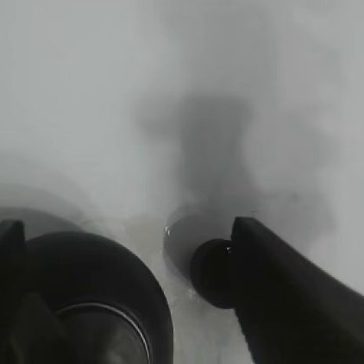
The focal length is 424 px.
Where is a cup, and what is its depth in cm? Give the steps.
Pixel: (213, 273)
Edges: (209, 241), (213, 305)
Span in the image = sqrt((213 - 209)^2 + (305 - 241)^2) = 64 px
Real span: about 5.2 cm
Depth = focal length * real span / span in the image = 424 * 5.2 / 64 = 34.5 cm
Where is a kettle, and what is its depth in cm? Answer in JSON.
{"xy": [102, 296], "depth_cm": 25.6}
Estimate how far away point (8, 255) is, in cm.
10.3
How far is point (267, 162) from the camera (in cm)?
40.8
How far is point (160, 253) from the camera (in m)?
0.365
